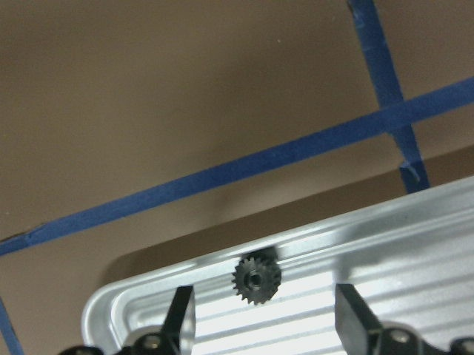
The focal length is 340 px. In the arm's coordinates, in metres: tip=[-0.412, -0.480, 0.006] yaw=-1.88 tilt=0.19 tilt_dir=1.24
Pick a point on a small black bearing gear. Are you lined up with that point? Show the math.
Small black bearing gear: at (257, 275)
Going straight down, the gripper lands at: (264, 303)
Gap right in the image ≈ -0.004 m
Gap up in the image ≈ 0.015 m
Image right, in the arm's axes = (cos(yaw), sin(yaw)) = (cos(-1.88), sin(-1.88)) = (-0.304, -0.953)
Image up, in the arm's axes = (-sin(yaw), cos(yaw)) = (0.953, -0.304)
Move = gap right · image right + gap up · image up = -0.004 · (-0.304, -0.953) + 0.015 · (0.953, -0.304) = (0.016, -0.001) m
Target = tip + move = (-0.412, -0.480) + (0.016, -0.001) = (-0.396, -0.481) m
Length of the move = √(0.016² + (-0.001)²) = 0.016 m
Lined up (within 0.02 m)? 0.016 < 0.02, so yes
